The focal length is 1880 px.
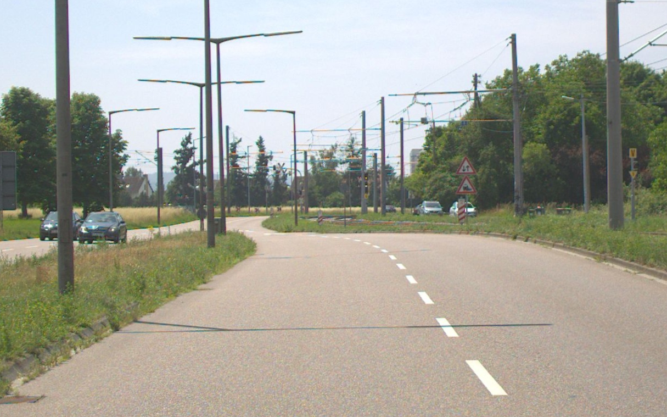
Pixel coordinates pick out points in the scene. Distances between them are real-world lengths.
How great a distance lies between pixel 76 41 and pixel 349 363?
33.6 ft

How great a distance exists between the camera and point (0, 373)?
14.7 metres

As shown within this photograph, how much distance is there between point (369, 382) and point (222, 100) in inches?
1533

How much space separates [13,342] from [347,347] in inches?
133

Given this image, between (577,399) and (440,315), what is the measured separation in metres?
9.41

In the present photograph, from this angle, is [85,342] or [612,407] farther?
[85,342]

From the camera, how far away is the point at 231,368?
1655 centimetres

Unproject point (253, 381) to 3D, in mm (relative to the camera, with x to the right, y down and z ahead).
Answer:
(-652, 1406, 15383)

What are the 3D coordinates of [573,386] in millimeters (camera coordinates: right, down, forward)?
(1882, 1385, 14754)

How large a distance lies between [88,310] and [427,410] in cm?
889

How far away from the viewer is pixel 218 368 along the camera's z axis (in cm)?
1667

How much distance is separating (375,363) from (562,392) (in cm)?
286

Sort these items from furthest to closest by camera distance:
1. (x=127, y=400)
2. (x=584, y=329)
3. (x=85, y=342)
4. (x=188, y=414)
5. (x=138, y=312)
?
1. (x=138, y=312)
2. (x=584, y=329)
3. (x=85, y=342)
4. (x=127, y=400)
5. (x=188, y=414)

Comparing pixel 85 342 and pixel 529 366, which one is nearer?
pixel 529 366

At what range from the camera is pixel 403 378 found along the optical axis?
15.5 meters

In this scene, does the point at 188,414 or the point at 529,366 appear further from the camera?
the point at 529,366

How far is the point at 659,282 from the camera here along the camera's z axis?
28.9 metres

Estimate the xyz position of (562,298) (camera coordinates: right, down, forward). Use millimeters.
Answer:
(3139, 1224, 25690)

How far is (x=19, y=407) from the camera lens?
539 inches

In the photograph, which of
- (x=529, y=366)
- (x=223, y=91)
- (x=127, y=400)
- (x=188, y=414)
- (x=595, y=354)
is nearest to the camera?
(x=188, y=414)

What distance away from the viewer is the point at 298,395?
46.8 ft

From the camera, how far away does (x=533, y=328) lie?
2067cm

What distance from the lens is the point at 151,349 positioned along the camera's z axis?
62.1ft
